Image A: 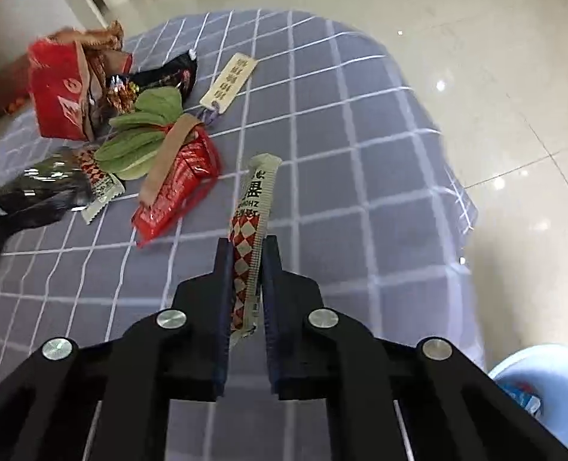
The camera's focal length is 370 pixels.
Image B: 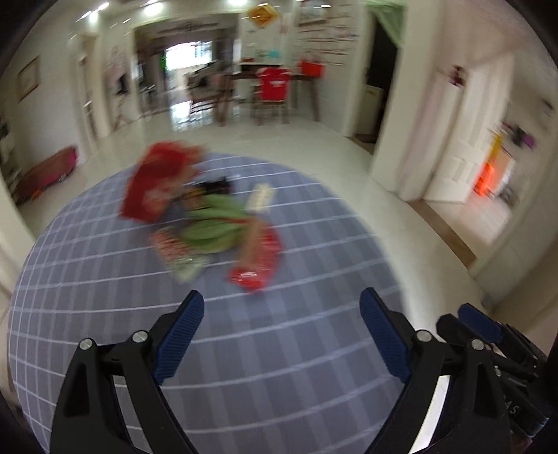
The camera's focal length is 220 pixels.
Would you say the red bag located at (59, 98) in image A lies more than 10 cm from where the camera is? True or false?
True
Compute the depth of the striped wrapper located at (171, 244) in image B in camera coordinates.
Approx. 21.3 cm
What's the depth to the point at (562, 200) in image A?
Approx. 76.6 cm
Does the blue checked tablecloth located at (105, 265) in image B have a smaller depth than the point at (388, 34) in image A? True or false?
True
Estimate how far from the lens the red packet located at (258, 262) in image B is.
Approx. 19.6 cm
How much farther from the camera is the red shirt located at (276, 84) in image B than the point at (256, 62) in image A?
191.5 cm
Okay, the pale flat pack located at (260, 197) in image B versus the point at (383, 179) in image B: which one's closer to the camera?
The pale flat pack located at (260, 197) in image B
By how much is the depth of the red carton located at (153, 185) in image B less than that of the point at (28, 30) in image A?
212.2 cm
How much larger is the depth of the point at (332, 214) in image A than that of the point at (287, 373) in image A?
Approx. 10.5 cm
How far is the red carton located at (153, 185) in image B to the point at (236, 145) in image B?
Approx. 207.3 cm
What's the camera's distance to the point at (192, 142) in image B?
Approx. 210.7 cm
